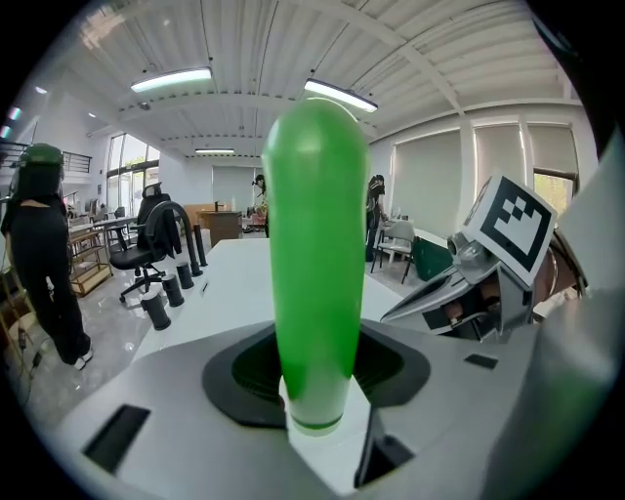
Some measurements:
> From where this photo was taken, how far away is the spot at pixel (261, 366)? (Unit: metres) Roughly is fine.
Looking through the camera, the spot at pixel (261, 366) is about 0.07m away.
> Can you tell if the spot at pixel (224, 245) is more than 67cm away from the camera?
yep
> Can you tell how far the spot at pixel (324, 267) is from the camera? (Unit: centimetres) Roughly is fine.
The depth of the spot at pixel (324, 267) is 6cm.
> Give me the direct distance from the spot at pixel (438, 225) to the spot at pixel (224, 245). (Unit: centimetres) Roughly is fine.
The spot at pixel (224, 245) lies at a distance from the spot at pixel (438, 225) of about 317cm.
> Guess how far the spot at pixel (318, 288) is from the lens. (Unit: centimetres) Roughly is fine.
The estimated depth of the spot at pixel (318, 288) from the camera is 6cm.
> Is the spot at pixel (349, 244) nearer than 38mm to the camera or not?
nope
